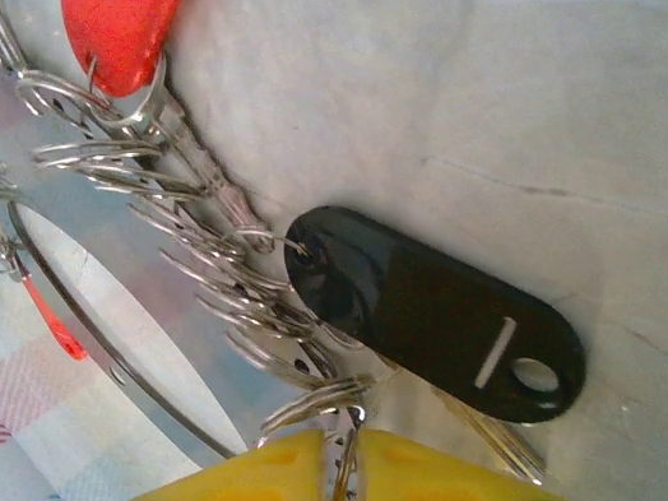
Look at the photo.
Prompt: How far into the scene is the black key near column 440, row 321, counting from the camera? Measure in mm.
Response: 72mm

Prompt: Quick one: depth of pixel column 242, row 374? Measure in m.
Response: 0.123m

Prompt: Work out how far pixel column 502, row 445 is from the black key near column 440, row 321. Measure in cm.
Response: 2.6cm

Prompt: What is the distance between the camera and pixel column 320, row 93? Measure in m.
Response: 0.070m

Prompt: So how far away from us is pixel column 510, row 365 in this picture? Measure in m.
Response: 0.069m

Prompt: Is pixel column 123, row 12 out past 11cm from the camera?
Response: Nope

